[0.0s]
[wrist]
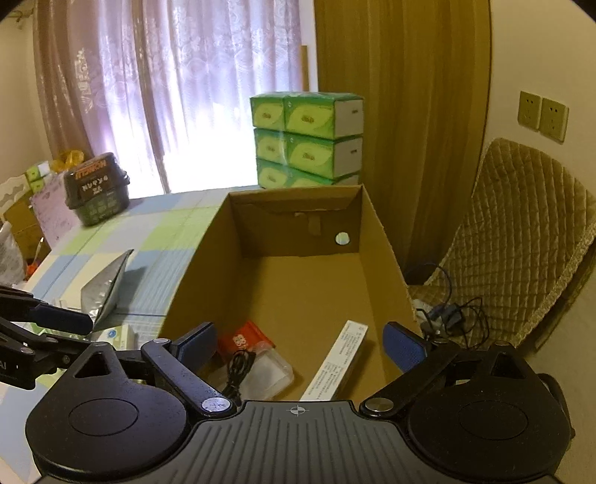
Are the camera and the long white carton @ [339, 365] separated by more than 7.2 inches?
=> yes
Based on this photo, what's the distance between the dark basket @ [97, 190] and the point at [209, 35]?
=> About 43.8 inches.
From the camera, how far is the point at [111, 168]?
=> Roughly 24.7 inches from the viewpoint.
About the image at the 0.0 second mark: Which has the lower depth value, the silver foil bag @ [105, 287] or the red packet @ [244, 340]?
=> The red packet.
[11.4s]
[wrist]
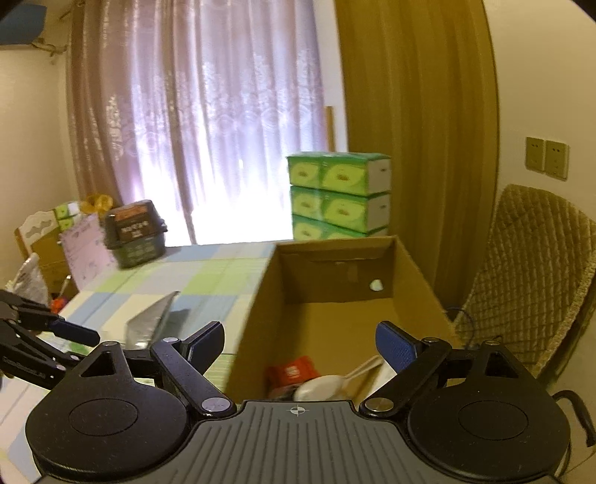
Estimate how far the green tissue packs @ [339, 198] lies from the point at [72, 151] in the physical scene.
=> Roughly 82.9 inches.
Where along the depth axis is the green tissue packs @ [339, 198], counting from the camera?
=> I'd say 24.3 inches.
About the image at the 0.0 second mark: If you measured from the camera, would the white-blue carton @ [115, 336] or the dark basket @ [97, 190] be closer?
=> The nearer one is the white-blue carton.
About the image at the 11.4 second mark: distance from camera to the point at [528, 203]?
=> The camera is 20.6 inches from the point at [528, 203].
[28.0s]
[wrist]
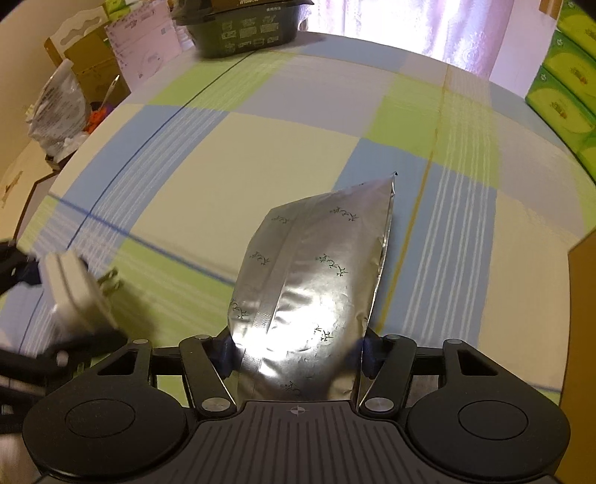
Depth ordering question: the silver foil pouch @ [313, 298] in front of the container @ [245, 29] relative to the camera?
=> yes
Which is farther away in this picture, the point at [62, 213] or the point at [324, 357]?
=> Probably the point at [62, 213].
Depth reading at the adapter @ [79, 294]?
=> It's roughly 4.5 inches from the lens.
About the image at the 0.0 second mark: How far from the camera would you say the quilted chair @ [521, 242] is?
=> Roughly 18.6 inches from the viewpoint.
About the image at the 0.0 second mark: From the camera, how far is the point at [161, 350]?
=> Roughly 3.2 inches from the viewpoint.
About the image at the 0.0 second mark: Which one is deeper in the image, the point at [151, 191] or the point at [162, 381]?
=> Looks like the point at [151, 191].
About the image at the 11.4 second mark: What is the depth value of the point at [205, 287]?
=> It's about 24.5 inches away.
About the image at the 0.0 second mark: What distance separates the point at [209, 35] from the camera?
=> Around 42.8 inches.
